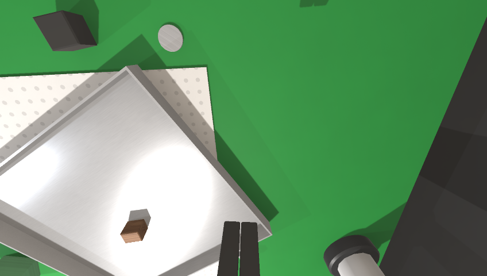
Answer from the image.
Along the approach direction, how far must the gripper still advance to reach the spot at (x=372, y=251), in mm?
It's 112 millimetres.

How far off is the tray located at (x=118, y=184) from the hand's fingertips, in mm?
The tray located at (x=118, y=184) is 191 millimetres away.

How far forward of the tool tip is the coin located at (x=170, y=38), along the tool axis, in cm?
11 centimetres from the fingertips.

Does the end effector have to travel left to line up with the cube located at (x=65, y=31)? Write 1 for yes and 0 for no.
1

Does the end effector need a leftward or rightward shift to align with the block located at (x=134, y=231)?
From what I can see, left.

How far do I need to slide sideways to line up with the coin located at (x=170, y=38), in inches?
Best guess: 3 inches to the left.

